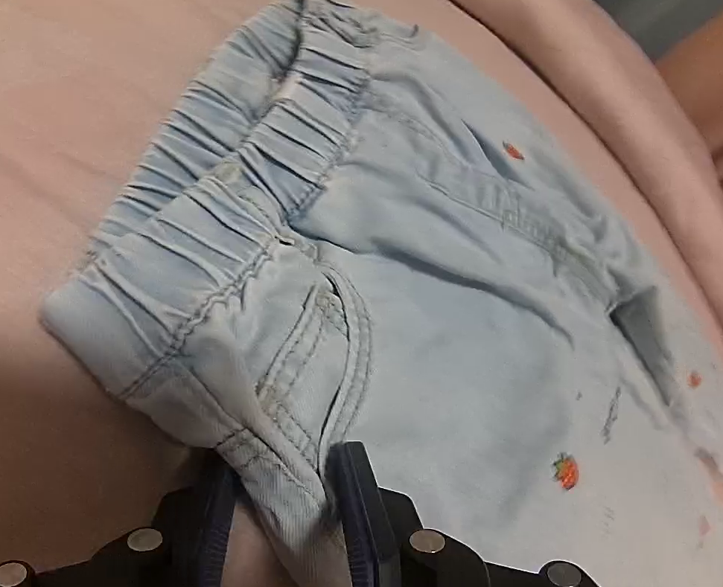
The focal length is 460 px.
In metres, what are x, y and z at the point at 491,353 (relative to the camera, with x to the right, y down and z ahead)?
(0.046, 0.020, 0.158)

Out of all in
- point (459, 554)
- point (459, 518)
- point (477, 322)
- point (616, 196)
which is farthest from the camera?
point (616, 196)

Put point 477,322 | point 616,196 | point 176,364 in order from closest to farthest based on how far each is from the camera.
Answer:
1. point 176,364
2. point 477,322
3. point 616,196

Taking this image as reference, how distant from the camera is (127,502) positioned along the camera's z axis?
8.5cm

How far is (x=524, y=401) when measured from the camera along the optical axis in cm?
15.6

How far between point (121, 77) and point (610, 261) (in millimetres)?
233

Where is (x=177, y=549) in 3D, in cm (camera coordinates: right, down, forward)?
(-3.1, 4.4, 6.6)

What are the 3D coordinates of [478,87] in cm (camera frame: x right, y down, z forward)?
(7.4, -12.5, 25.4)

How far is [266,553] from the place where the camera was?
9.8cm

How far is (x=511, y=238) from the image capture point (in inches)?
7.38

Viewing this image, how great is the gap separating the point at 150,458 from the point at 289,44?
162 mm

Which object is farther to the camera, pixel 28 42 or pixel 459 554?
pixel 28 42

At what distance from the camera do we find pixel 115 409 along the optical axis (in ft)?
0.30

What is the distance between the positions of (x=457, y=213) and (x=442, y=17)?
280 mm

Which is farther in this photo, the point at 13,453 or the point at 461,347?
the point at 461,347

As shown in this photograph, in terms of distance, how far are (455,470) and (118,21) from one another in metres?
0.21

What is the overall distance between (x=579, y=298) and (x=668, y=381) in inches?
4.61

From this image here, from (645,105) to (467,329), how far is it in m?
0.48

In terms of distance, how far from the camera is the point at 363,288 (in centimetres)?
14.2

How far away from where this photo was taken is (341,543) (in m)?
0.10

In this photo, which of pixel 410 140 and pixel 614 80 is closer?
pixel 410 140

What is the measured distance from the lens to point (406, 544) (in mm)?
75

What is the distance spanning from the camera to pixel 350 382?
12.3 centimetres
